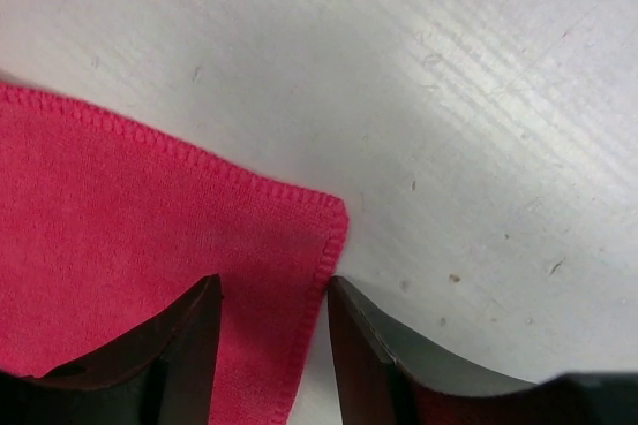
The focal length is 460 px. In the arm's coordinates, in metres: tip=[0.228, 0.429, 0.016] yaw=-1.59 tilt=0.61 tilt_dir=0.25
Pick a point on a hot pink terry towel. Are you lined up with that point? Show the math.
Hot pink terry towel: pixel (57, 219)
Spot straight below the gripper: (275, 284)
Gap right in the picture ≈ -0.076 m
Gap up in the picture ≈ 0.021 m
Picture right, in the arm's axes = (cos(yaw), sin(yaw)) = (cos(-1.59), sin(-1.59)) = (-0.019, -1.000)
Picture up, in the arm's axes = (-sin(yaw), cos(yaw)) = (1.000, -0.019)
Move = gap right · picture right + gap up · picture up = -0.076 · (-0.019, -1.000) + 0.021 · (1.000, -0.019) = (0.022, 0.076) m
New position = tip + move = (0.228, 0.429) + (0.022, 0.076) = (0.250, 0.505) m
Length of the move = √(0.022² + 0.076²) = 0.079 m
Lined up (within 0.02 m)? 0.079 ≥ 0.02, so no
